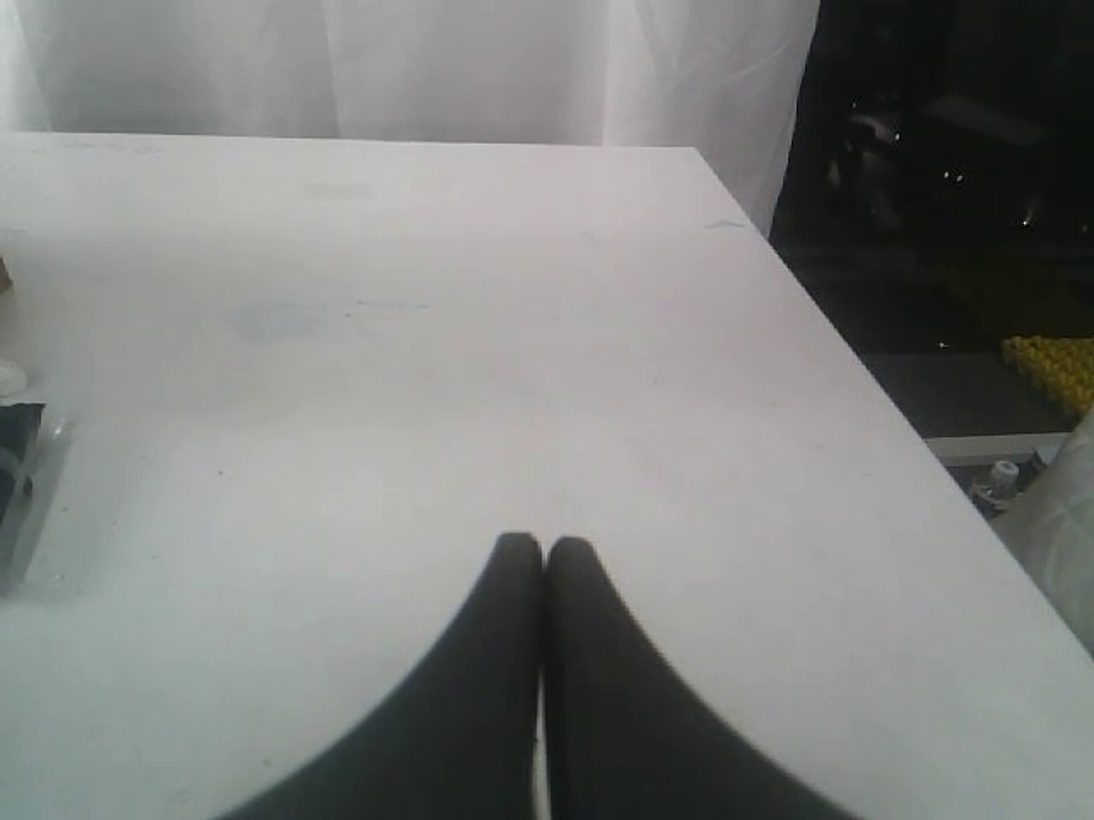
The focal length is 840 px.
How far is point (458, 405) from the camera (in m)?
0.42
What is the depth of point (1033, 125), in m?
2.05
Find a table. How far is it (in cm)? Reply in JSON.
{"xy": [426, 376], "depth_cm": 44.2}
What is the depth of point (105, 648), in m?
0.30
